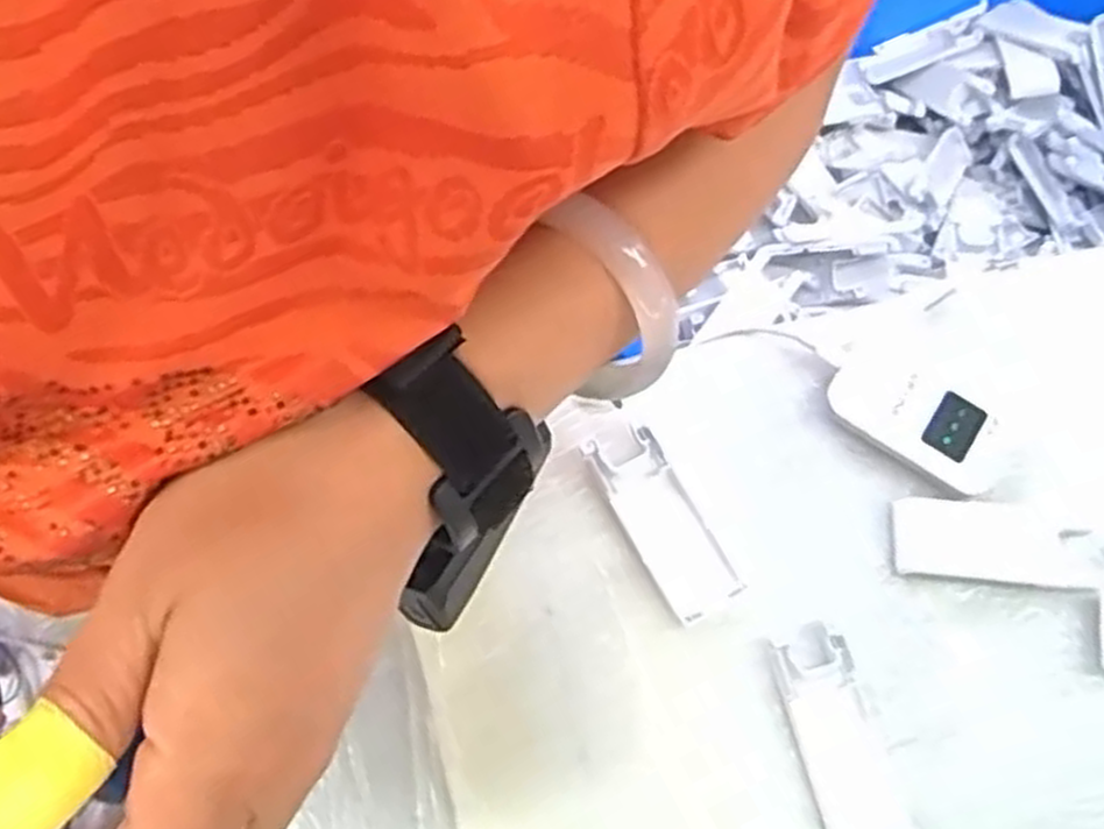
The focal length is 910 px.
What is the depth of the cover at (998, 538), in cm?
48.0
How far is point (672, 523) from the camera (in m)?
0.461
